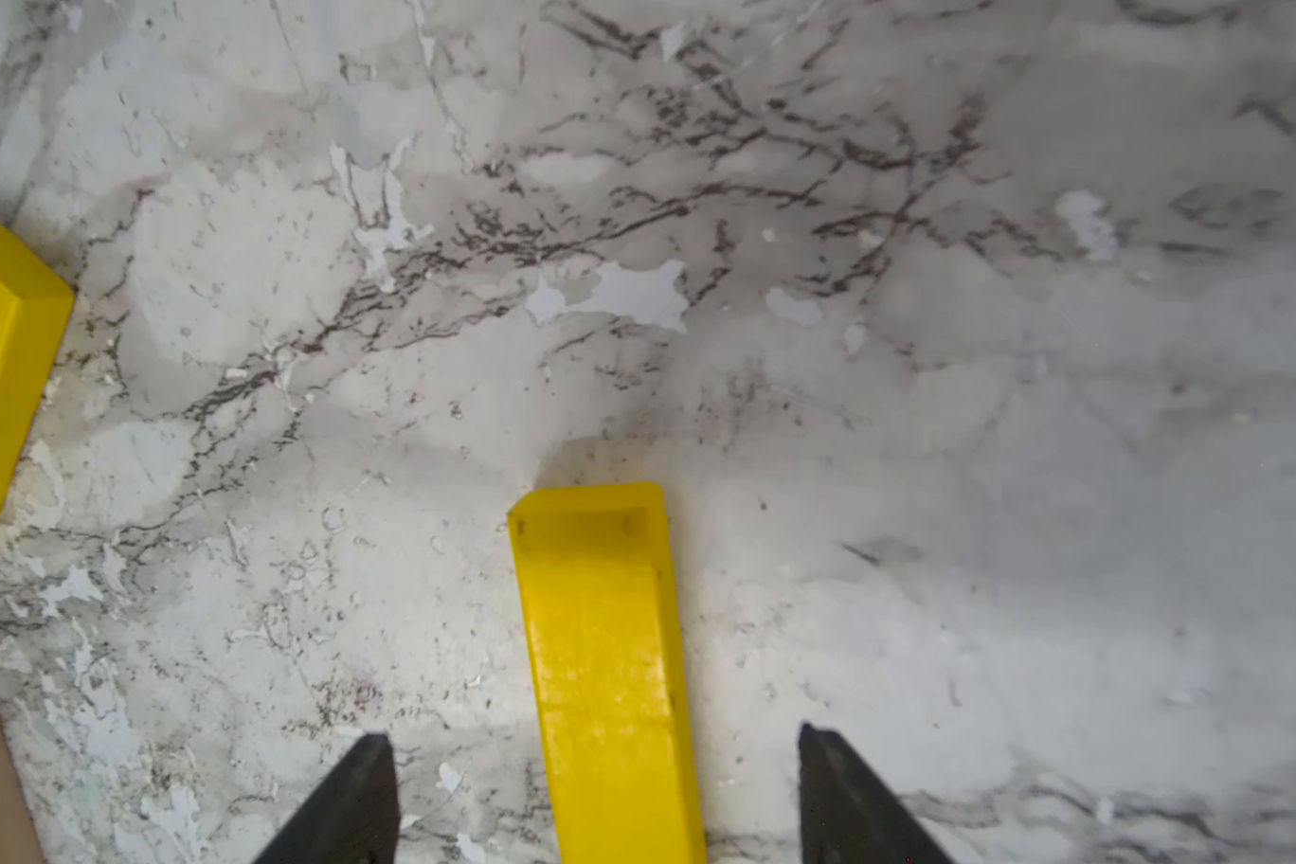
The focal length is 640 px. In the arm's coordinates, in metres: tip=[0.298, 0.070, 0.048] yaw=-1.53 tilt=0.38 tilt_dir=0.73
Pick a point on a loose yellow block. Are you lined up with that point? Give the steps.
Loose yellow block: at (611, 713)
Where the gripper would land: (623, 661)
Offset right in the image ≈ -0.002 m
Offset up in the image ≈ -0.011 m
Image right, in the arm's axes = (cos(yaw), sin(yaw)) = (cos(-1.53), sin(-1.53)) = (0.041, -0.999)
Image up, in the arm's axes = (-sin(yaw), cos(yaw)) = (0.999, 0.041)
Move = offset right × image right + offset up × image up = -0.002 × (0.041, -0.999) + (-0.011) × (0.999, 0.041) = (-0.011, 0.002) m
Goal = tip + move = (0.298, 0.070) + (-0.011, 0.002) = (0.287, 0.072) m
Distance to move = √((-0.011)² + 0.002²) = 0.011 m
Lined up (within 0.02 m)? 0.011 < 0.02, so yes
